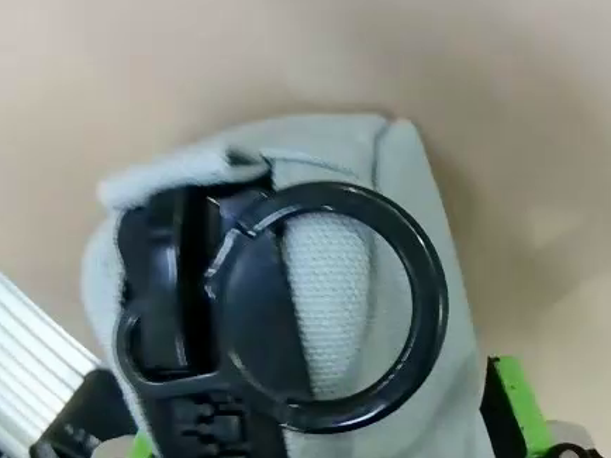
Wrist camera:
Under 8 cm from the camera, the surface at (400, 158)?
No
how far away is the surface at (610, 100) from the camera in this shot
Around 12.6 cm
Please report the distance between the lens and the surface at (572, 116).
Around 13.1 cm
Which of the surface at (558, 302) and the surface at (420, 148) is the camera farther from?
The surface at (558, 302)
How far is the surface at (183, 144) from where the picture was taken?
Around 16.3 cm
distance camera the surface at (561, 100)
Around 13.0 cm
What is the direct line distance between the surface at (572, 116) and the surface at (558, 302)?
Around 6.2 cm
